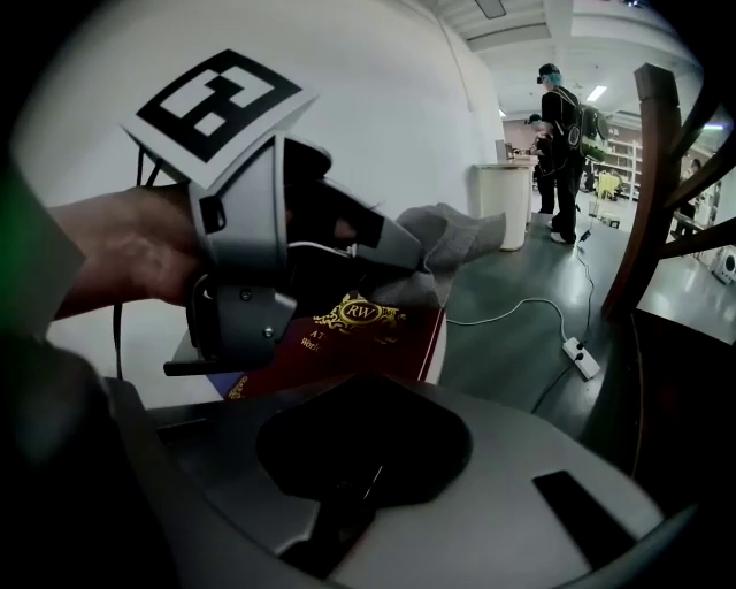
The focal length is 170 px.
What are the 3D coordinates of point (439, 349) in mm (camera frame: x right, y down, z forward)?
(57, 48, 132)

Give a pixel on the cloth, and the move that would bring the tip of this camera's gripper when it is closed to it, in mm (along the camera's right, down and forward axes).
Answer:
(453, 236), offset (79, -99, 32)

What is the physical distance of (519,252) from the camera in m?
1.24

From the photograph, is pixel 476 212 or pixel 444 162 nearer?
pixel 444 162

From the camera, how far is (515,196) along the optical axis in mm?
1022

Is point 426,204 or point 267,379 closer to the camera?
point 267,379

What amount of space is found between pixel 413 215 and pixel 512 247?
5.493 ft

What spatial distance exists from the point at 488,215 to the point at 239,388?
180.7cm

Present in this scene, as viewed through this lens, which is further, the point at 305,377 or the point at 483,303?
the point at 483,303

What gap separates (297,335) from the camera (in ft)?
0.55

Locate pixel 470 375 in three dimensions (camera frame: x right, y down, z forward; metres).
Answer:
(0.454, 0.385, 0.677)

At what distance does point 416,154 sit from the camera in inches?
31.88

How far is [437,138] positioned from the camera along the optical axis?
886 millimetres

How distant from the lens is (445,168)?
1016mm

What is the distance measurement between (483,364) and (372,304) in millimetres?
811

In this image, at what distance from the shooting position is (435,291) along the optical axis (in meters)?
0.13

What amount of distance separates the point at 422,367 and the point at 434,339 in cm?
2.4

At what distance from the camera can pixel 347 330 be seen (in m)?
0.16
